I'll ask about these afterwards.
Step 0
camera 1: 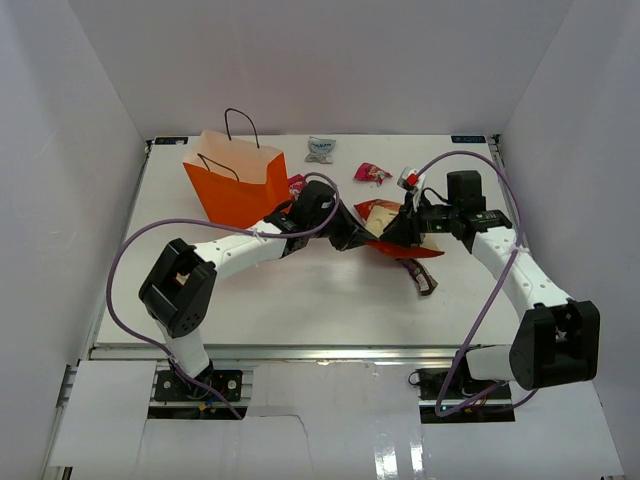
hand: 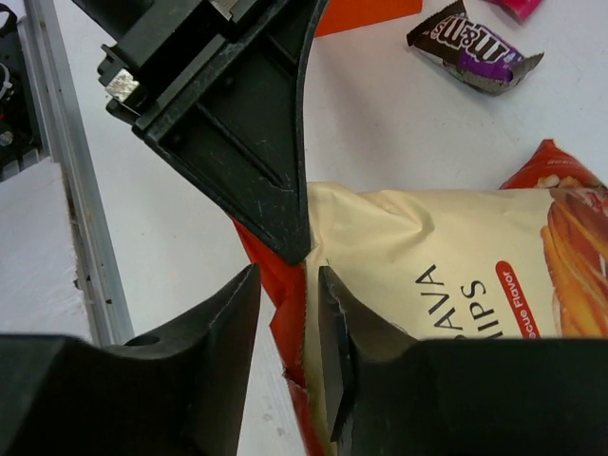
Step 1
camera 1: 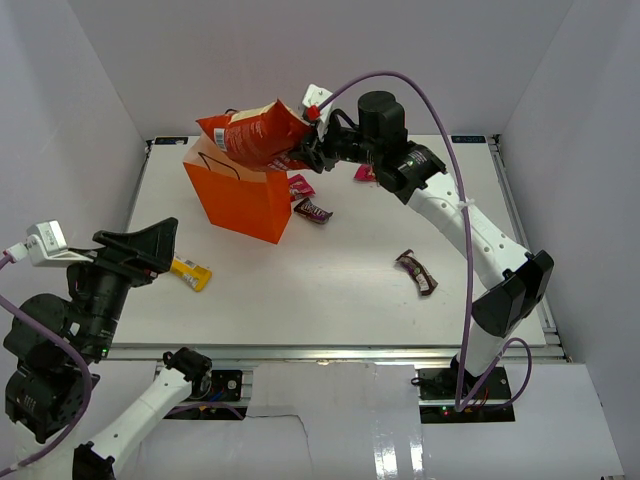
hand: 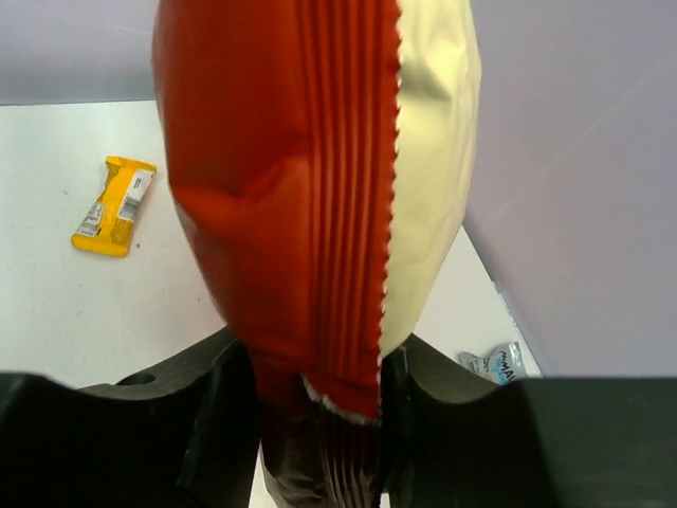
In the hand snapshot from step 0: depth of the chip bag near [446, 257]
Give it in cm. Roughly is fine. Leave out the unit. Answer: 16
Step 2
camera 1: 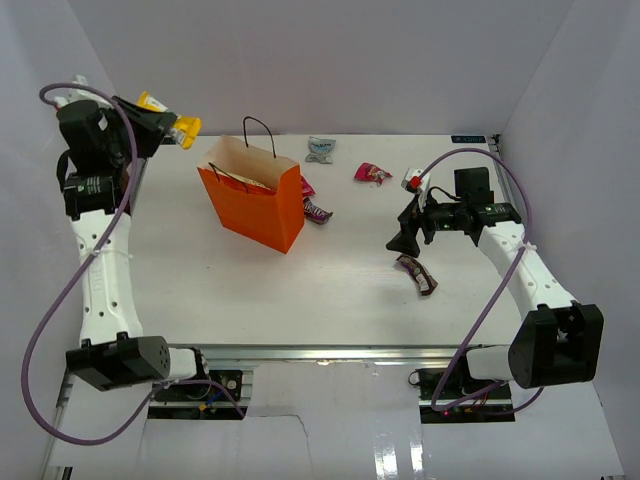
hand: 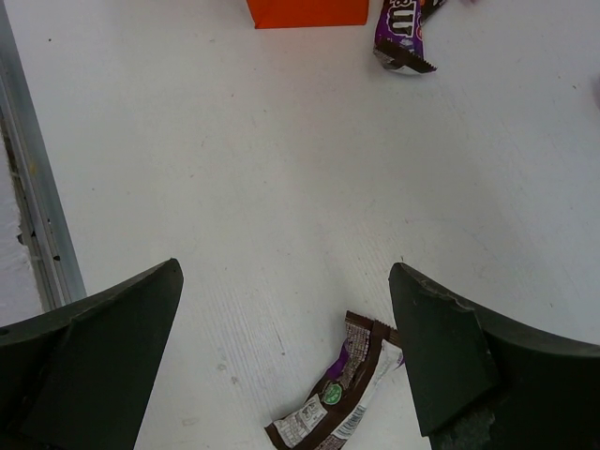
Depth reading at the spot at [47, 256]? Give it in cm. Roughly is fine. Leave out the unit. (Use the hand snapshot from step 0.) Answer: 40
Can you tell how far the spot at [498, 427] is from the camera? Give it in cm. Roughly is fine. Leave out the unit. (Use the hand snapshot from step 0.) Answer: 3
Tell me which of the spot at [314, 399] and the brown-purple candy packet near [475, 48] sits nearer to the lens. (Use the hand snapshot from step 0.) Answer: spot at [314, 399]
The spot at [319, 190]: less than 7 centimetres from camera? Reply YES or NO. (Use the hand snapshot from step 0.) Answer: NO.
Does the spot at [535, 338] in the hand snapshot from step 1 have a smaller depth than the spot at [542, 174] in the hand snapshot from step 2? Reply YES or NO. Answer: NO.
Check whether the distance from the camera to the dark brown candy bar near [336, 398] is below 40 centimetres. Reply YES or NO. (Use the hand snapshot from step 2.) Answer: YES.
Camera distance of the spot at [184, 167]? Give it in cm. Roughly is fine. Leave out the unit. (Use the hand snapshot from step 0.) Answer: 14
